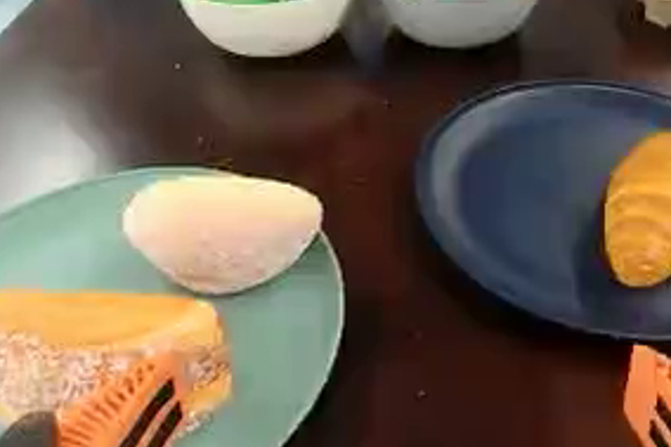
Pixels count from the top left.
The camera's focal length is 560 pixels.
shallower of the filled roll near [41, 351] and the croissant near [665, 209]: filled roll
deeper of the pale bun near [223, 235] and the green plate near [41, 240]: green plate
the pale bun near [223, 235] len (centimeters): 10.9
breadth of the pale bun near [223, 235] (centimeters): 6.9
